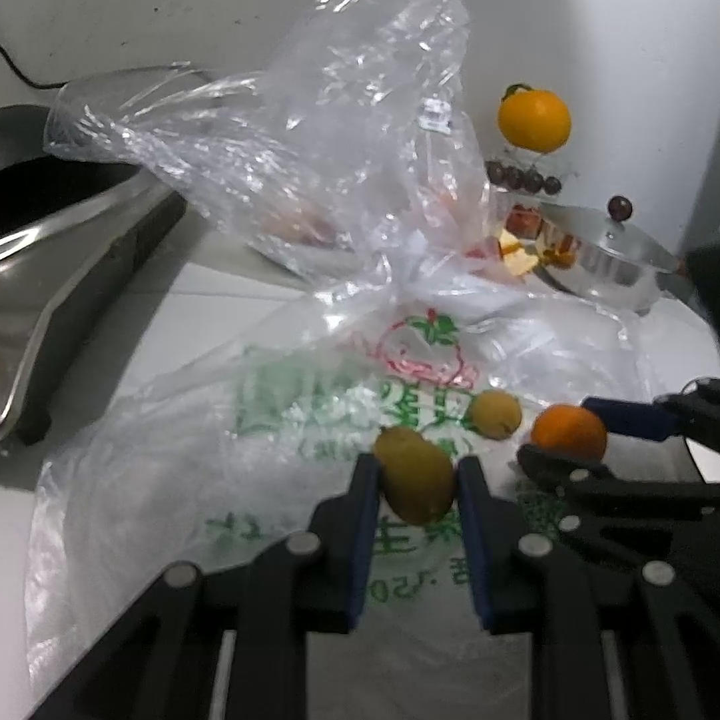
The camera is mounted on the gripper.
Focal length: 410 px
**Question:** If someone looks at a mirrored copy of this photo, which side, right or left, should they search for the orange @ (571, 430)?
Options: left | right
**Answer:** left

**Question:** Suppose the orange @ (571, 430) gets nudged to the left in the picture; would it end up more centred?
Options: yes | no
**Answer:** yes

